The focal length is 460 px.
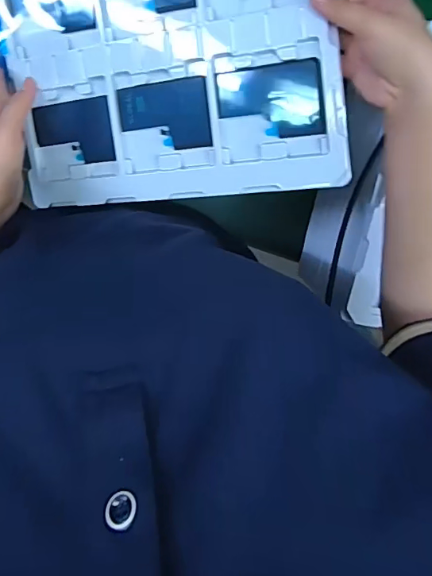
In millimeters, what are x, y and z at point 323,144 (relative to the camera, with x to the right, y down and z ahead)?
(91, -126, 390)

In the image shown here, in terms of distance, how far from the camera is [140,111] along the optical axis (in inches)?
16.32

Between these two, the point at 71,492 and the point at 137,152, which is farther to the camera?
the point at 137,152

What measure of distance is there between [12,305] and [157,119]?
0.806ft

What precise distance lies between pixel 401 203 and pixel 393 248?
3.9 cm

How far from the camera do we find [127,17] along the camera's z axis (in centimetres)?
38.3

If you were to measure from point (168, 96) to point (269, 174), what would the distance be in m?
0.12

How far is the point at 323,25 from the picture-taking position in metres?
0.36

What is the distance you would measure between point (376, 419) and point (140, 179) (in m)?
0.30

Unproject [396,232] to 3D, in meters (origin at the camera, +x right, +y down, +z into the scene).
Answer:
(0.144, -0.051, 0.393)

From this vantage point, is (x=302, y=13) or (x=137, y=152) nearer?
(x=302, y=13)

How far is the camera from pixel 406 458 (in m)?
0.22

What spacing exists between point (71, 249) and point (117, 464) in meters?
0.16

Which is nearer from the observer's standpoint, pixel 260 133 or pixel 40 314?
pixel 40 314

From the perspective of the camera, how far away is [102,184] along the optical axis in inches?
17.62

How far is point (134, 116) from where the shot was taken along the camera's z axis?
0.42 m

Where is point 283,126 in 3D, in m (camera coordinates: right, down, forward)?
(0.060, -0.146, 0.398)

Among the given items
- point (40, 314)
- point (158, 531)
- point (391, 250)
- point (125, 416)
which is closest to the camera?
point (158, 531)

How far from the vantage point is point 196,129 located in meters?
0.41

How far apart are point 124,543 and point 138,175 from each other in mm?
328

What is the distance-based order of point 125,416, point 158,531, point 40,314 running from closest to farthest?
point 158,531
point 125,416
point 40,314

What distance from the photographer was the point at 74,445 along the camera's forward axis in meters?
0.20

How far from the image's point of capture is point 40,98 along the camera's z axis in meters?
0.43
